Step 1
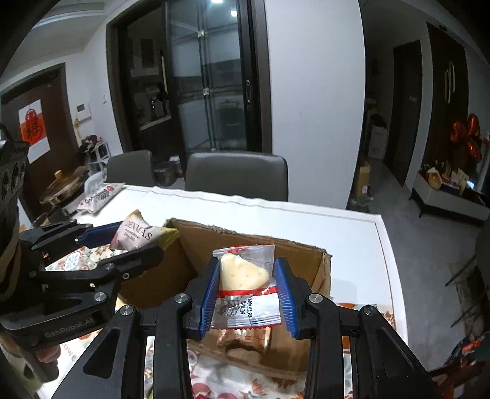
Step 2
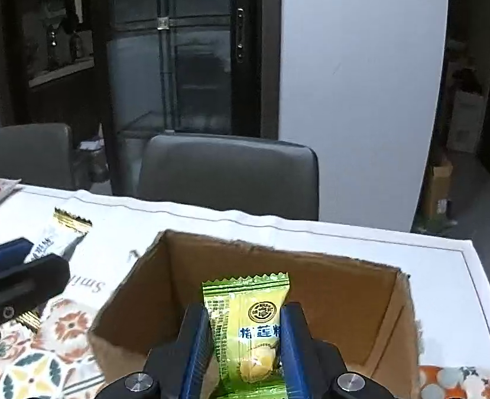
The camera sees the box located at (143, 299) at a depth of 31.2 cm.
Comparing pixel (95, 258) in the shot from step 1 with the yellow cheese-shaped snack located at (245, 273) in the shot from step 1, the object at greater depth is pixel (95, 258) in the shot from step 1.
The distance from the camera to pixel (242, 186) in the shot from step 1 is 60.6 cm.
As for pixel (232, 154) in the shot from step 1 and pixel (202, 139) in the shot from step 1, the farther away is pixel (202, 139) in the shot from step 1.
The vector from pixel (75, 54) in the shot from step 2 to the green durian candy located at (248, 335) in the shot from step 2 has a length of 340.2 cm.
